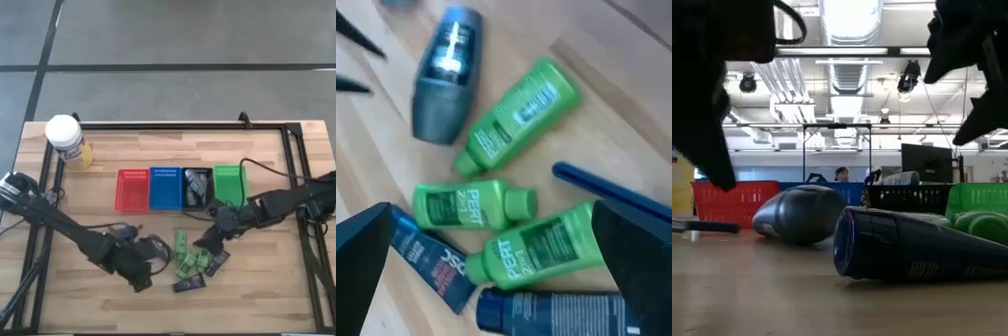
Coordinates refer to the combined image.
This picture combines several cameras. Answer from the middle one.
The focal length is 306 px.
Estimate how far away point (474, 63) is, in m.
0.235
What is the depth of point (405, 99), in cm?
29.3
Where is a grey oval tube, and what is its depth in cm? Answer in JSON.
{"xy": [444, 84], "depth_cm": 22.3}
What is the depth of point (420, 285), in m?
0.270
